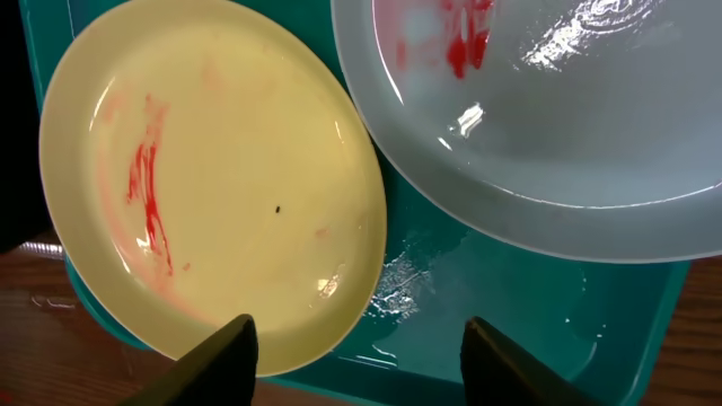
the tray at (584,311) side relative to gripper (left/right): right
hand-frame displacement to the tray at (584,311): right: 10.0 cm, down: 4.0 cm, forward: 5.5 cm
